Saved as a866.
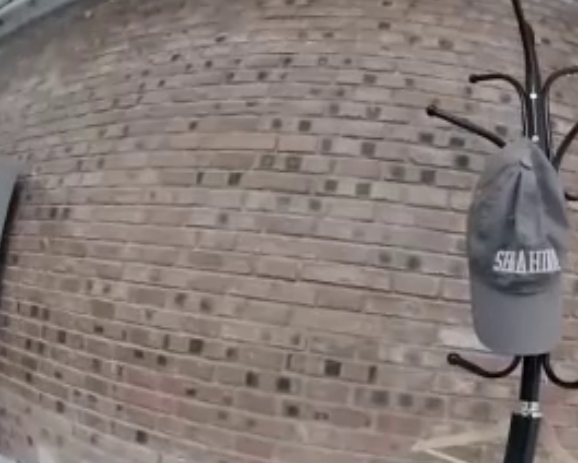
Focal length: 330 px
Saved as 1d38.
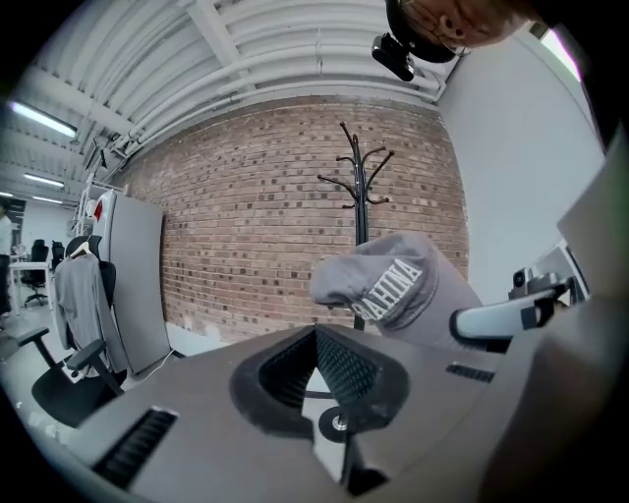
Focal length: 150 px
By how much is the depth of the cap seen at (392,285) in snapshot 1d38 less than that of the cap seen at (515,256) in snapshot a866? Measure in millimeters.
219
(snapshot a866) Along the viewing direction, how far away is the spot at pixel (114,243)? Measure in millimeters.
1097
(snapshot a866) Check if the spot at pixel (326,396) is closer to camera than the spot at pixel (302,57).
yes
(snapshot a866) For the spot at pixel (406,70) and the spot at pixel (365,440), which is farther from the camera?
spot at pixel (406,70)
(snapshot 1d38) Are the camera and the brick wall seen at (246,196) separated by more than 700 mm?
yes
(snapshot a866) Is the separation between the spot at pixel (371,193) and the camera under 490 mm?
no
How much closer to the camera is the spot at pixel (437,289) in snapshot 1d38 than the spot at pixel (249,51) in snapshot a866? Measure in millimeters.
1067
